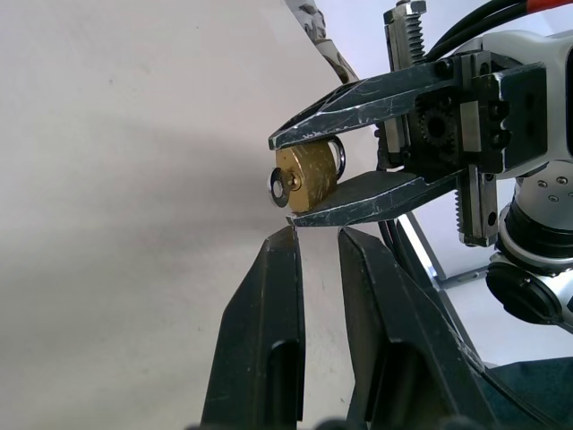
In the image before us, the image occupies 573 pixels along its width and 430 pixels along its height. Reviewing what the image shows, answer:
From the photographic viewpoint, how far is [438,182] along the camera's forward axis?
5.41 inches

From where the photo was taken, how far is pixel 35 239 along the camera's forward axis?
16.8 centimetres

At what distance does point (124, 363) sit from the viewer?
17.2 centimetres

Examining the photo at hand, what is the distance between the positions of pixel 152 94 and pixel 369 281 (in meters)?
0.256

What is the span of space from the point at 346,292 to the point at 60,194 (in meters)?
0.172

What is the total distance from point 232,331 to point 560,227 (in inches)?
10.87

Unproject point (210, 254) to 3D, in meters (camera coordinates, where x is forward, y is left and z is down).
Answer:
(0.243, 0.052, 0.026)

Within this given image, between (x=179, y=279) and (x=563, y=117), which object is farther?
(x=179, y=279)

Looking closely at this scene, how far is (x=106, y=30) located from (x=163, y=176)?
0.125 m

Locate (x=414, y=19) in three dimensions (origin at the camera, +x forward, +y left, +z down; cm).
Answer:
(14.7, -5.4, -8.4)

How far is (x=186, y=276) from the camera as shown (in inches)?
8.72

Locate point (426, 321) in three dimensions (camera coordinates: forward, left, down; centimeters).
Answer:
(6.3, -2.6, 1.9)

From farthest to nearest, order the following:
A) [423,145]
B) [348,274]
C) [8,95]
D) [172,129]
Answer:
[172,129] > [8,95] > [423,145] > [348,274]

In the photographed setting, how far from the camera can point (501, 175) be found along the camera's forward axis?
0.452ft

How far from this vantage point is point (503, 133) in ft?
0.415

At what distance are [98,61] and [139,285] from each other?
0.538 feet

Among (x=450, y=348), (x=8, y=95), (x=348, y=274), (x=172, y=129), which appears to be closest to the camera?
(x=450, y=348)

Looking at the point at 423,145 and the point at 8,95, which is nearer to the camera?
the point at 423,145

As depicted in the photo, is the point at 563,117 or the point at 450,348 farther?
the point at 563,117

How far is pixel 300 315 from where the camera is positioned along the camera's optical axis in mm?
66

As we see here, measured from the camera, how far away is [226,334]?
0.210ft

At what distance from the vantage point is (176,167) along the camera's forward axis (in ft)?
0.842

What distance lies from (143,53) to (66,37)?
0.060 m
